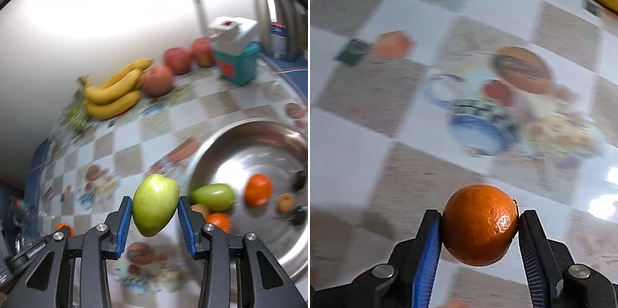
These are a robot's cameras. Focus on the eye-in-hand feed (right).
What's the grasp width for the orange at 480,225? approximately 3.2 cm
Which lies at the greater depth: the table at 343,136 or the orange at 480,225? the table
